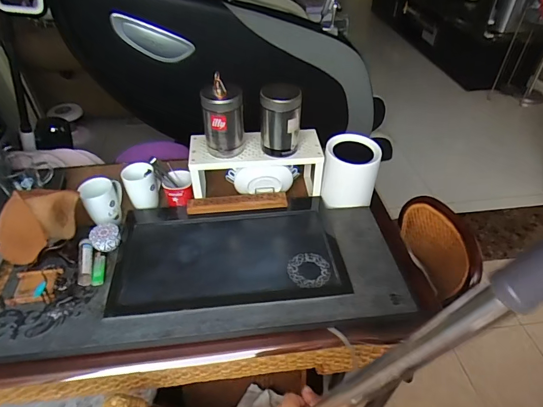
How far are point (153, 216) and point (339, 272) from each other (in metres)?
0.464

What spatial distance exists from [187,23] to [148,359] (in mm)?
1015

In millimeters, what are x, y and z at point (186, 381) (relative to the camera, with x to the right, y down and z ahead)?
(-166, 347, 738)

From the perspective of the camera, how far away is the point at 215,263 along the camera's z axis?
2.631 feet

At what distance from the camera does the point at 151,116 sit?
151.1 centimetres

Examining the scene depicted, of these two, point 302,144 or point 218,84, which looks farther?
point 302,144

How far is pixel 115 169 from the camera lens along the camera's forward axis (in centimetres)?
110.0

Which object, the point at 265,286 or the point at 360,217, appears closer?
the point at 265,286

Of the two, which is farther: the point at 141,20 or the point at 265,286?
the point at 141,20

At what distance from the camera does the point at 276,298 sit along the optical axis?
741 millimetres

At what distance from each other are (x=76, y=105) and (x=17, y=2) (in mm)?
1244

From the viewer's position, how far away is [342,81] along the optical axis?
160.8 cm

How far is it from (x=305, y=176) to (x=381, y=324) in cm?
48.9

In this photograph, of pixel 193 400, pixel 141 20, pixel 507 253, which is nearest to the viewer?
pixel 193 400

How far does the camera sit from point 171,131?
1595mm

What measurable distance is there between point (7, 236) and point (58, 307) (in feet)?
0.515

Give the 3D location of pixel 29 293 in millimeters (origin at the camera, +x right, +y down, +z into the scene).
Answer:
(-464, 173, 728)

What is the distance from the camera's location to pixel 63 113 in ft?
7.127

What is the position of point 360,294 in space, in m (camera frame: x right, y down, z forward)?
(0.174, 0.179, 0.745)

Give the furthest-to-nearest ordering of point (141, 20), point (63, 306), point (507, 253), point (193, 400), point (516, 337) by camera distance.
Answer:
1. point (507, 253)
2. point (516, 337)
3. point (141, 20)
4. point (193, 400)
5. point (63, 306)

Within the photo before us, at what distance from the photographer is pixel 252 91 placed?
1.480m

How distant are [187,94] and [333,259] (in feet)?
3.146

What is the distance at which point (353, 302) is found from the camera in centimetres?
73.3
